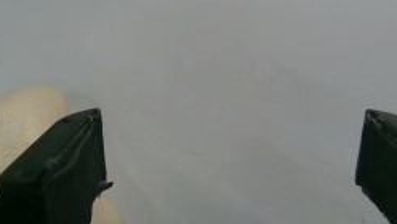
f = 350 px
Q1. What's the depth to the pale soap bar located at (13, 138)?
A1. ~14.9 cm

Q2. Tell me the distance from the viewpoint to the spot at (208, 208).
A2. ~17.3 cm

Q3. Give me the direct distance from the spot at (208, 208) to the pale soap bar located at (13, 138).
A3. ~9.5 cm

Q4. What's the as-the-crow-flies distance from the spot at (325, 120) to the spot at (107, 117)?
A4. ~12.1 cm

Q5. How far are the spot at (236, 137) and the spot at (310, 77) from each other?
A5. ~5.9 cm

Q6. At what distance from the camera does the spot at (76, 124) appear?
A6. ~8.6 cm

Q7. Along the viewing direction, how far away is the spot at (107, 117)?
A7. ~18.9 cm

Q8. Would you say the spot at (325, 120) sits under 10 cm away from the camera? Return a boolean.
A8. false

